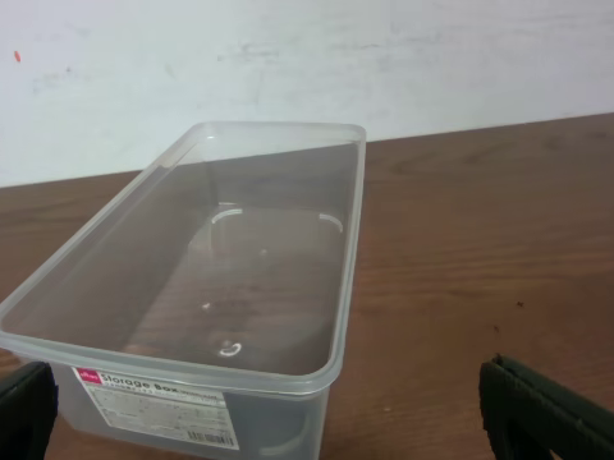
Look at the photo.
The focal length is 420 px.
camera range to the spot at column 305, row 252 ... 0.42 m
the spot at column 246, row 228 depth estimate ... 0.46 m
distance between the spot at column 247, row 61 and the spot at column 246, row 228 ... 0.24 m
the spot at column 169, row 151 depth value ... 0.39 m
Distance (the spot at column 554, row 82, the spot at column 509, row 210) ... 0.33 m
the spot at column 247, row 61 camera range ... 0.55 m
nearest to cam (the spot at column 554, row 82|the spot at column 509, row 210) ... the spot at column 509, row 210
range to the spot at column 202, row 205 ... 0.45 m
